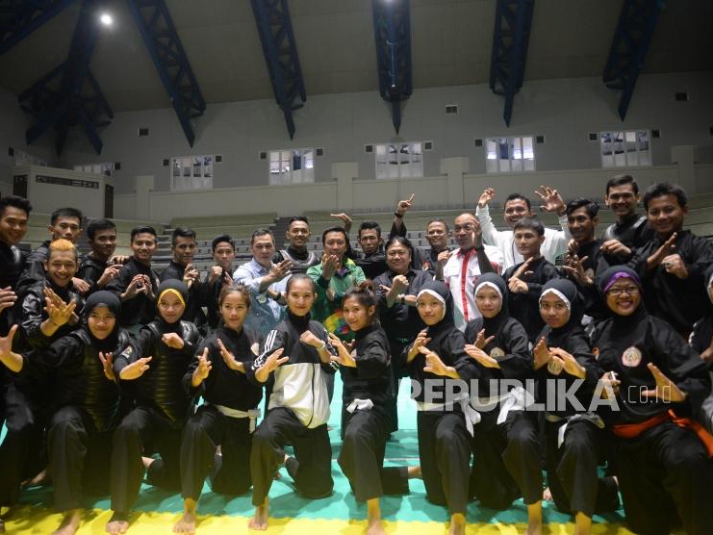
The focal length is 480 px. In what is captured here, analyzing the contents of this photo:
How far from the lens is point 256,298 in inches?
202

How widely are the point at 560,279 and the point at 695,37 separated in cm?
1879

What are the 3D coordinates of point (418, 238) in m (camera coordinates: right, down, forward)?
(2.26, -1.08, 17.70)

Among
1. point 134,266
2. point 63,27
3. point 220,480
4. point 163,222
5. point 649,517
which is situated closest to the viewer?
point 649,517

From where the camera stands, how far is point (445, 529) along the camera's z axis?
347 cm

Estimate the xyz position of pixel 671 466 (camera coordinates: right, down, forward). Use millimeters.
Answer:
(1994, 1260, 3088)

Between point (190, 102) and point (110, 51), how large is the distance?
334 centimetres

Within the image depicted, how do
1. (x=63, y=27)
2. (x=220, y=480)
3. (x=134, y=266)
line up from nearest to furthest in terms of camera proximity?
(x=220, y=480) < (x=134, y=266) < (x=63, y=27)

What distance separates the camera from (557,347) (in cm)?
360

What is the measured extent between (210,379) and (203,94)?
741 inches

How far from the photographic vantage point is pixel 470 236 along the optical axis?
4985 millimetres

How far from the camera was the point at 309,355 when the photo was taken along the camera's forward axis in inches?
159

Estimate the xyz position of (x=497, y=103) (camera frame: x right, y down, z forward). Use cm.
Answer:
(568, -661, 1942)

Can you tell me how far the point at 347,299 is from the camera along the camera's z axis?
4042 millimetres

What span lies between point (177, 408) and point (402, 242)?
270 centimetres

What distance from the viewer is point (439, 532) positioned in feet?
11.3

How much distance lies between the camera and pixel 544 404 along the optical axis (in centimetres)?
367

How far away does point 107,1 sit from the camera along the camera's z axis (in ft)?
53.2

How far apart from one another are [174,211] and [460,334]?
19.0 m

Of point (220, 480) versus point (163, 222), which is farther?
point (163, 222)

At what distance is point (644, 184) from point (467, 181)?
652 cm

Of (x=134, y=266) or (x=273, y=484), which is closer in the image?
(x=273, y=484)

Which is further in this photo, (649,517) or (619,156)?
(619,156)
